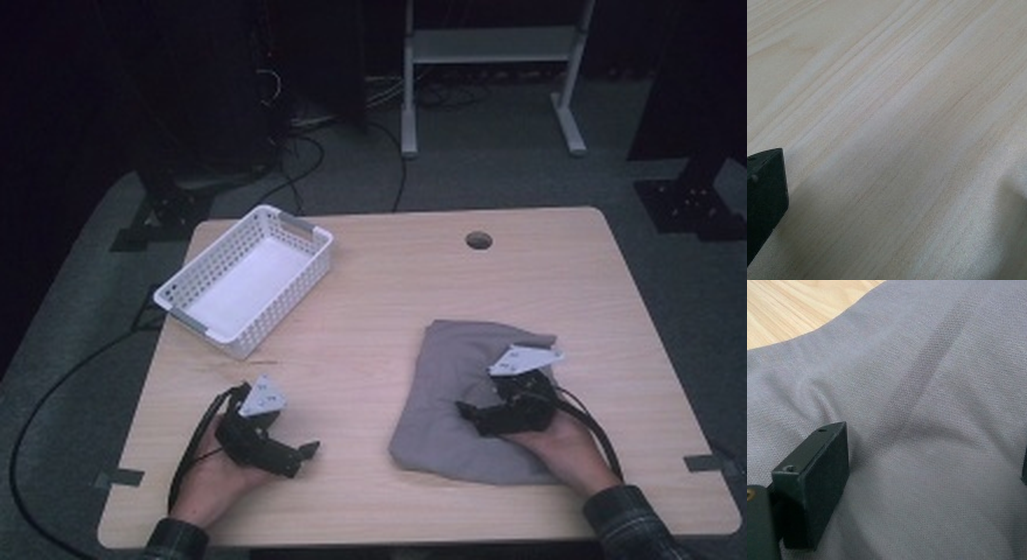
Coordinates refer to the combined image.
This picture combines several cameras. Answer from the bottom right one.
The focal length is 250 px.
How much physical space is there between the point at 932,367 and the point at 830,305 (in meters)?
0.106

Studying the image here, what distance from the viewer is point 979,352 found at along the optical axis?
106 millimetres

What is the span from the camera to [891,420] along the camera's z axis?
0.327 ft

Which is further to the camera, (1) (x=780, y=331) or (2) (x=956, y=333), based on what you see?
(1) (x=780, y=331)

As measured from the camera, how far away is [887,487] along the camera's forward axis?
0.297 feet

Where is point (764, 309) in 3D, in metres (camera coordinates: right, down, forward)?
(-0.082, -0.074, 0.179)

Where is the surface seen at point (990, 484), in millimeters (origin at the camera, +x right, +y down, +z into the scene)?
(36, 23, 86)

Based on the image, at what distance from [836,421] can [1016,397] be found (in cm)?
7.2

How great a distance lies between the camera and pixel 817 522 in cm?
7.1

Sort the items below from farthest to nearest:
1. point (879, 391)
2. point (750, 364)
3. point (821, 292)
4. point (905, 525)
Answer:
point (821, 292) → point (750, 364) → point (879, 391) → point (905, 525)

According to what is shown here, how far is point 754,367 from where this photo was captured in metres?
0.143

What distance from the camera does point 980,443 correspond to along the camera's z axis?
94 millimetres

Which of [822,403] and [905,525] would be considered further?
[822,403]

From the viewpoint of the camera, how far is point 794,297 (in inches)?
7.23

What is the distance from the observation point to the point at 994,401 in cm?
9.6

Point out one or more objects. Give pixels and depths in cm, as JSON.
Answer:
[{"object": "cloth", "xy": [956, 350], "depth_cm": 10.9}]
